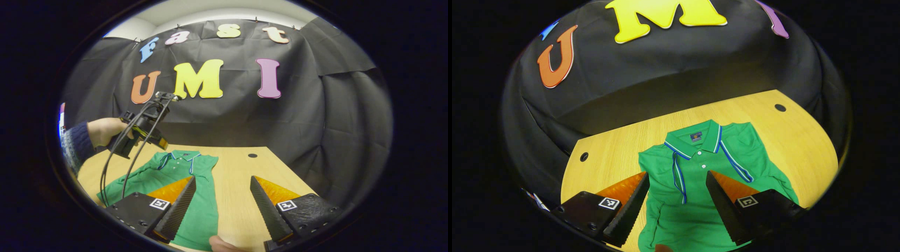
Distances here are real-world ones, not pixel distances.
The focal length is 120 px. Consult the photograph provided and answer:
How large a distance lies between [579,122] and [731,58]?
25.93 inches

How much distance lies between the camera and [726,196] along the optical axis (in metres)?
0.078

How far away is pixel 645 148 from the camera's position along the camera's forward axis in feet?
1.141

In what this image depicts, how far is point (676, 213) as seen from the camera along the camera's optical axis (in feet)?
0.564

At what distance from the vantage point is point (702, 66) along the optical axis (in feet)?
1.028

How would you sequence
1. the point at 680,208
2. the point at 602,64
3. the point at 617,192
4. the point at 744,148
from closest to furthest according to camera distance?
1. the point at 617,192
2. the point at 680,208
3. the point at 744,148
4. the point at 602,64

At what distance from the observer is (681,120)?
0.405 meters

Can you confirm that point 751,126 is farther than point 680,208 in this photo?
Yes

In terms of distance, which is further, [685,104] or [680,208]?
[685,104]

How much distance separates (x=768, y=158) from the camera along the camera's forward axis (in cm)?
19.7

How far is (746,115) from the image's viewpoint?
32.5 centimetres

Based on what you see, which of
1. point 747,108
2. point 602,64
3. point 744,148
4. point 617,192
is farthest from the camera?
point 747,108

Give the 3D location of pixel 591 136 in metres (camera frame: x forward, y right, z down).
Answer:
(0.465, -0.412, 0.058)

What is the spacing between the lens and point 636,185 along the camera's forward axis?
0.104 metres

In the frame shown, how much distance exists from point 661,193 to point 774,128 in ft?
1.177

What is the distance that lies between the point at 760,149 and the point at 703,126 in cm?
18.5

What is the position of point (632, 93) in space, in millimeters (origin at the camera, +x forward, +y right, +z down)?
(361, -145, -120)

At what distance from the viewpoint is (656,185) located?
0.775 ft

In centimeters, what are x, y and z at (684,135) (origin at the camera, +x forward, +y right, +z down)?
(34.6, 2.6, 3.1)

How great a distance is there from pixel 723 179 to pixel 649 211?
18.9 cm

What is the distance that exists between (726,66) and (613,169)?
0.513 meters

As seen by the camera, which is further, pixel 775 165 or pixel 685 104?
pixel 685 104

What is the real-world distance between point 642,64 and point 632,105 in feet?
0.546
